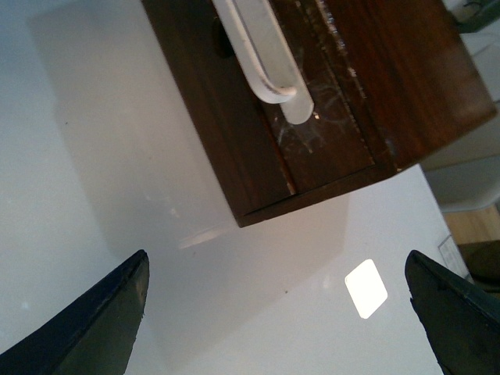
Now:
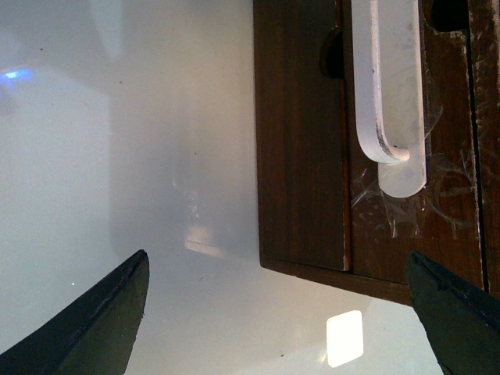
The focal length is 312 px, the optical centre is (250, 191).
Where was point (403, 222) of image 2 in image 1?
[312, 138]
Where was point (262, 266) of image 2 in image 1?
[240, 226]
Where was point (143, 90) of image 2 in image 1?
[87, 122]
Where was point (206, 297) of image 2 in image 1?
[205, 266]
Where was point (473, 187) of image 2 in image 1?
[339, 94]
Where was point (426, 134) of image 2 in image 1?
[300, 70]
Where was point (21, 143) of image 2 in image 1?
[7, 197]
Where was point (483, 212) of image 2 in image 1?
[352, 107]
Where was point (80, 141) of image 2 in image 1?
[52, 179]
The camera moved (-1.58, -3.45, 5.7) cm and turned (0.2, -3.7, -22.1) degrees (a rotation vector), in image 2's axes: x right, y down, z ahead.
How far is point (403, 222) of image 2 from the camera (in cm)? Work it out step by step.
Match in image 1: (312, 138)
Lens distortion: small
Corrected for the turn = (312, 138) rotated by (-0.2, 3.7, 22.1) degrees = (348, 170)
Parallax in x = 348 − 403 = -55 px
Pixels from centre = 348 − 250 = 98 px
Depth = (focal length × move right − pixels from centre × move ahead) / parallax = (312 × (-1.58) − 98 × 5.7) / (-55) = (-492.96 − 558.6) / (-55) = -1051.56 / (-55) = 19.1 cm
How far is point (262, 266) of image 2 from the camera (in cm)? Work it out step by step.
Match in image 1: (240, 226)
Lens distortion: small
Corrected for the turn = (240, 226) rotated by (-0.2, 3.7, 22.1) degrees = (247, 225)
Parallax in y = 225 − 266 = -41 px
Pixels from centre = 225 − 191 = 34 px
Depth = (focal length × move down − pixels from centre × move ahead) / parallax = (312 × (-3.45) − 34 × 5.7) / (-41) = (-1076.4 − 193.8) / (-41) = -1270.2 / (-41) = 31.0 cm
